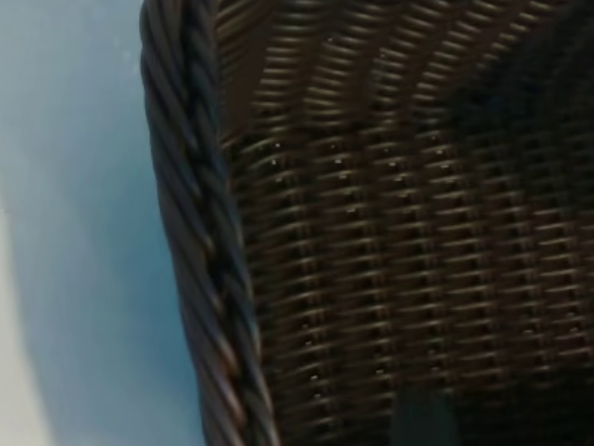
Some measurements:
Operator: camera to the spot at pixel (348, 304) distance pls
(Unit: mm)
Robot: That's 251 mm.
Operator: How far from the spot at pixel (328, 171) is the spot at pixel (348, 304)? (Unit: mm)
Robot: I get 44 mm.
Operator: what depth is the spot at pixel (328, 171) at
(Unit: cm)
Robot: Somewhere near 24.9 cm.
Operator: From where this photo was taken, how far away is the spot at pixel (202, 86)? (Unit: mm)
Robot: It's 155 mm away.
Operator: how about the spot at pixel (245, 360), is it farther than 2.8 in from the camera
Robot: Yes
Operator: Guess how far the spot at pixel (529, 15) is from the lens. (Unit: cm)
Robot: Around 22.2 cm.
